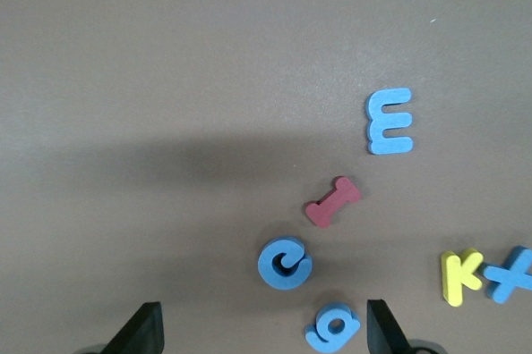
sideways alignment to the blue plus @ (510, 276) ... 5.7 inches right
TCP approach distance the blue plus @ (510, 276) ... 1.6 inches
